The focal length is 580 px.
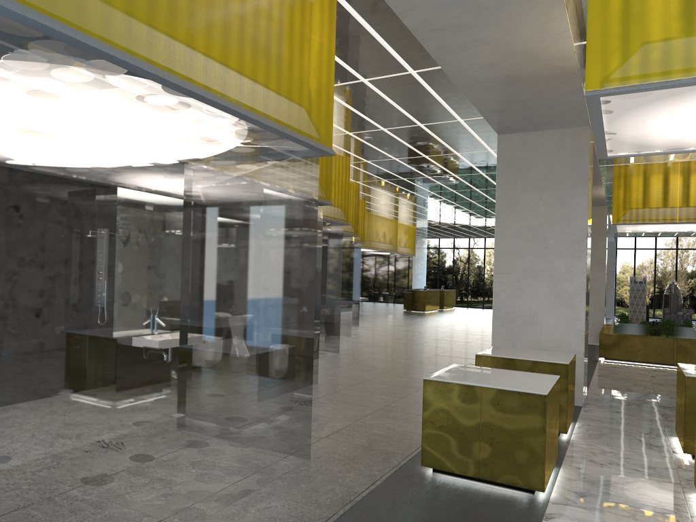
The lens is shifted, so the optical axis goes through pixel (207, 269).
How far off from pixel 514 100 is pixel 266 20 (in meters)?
5.90

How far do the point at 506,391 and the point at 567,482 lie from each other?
59.7 inches

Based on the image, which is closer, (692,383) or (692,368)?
(692,383)

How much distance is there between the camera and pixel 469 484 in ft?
21.7

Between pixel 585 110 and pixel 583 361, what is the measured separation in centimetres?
467

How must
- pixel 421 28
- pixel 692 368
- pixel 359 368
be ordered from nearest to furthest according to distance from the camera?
pixel 421 28
pixel 692 368
pixel 359 368

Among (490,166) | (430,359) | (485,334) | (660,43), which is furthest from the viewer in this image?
(485,334)

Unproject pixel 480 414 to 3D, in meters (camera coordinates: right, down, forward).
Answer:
(3.08, 1.64, 6.56)

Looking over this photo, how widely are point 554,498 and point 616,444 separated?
313 cm

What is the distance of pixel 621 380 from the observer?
14.2 meters

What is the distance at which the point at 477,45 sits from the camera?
7482 mm

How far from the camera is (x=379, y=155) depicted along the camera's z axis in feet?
55.7

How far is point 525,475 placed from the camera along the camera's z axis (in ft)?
20.6

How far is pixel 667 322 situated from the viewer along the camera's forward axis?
56.7 feet

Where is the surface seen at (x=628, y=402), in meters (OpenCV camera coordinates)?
(8.39, 2.65, 11.56)

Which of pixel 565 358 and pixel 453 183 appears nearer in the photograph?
pixel 565 358

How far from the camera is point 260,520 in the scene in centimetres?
546

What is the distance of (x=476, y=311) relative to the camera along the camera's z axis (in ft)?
142

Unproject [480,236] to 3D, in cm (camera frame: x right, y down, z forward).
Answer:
(2230, -269, 4735)

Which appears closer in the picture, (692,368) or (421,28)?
(421,28)

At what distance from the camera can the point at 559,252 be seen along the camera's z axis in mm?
11337

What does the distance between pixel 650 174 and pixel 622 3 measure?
14559 millimetres

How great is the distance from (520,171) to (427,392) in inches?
277
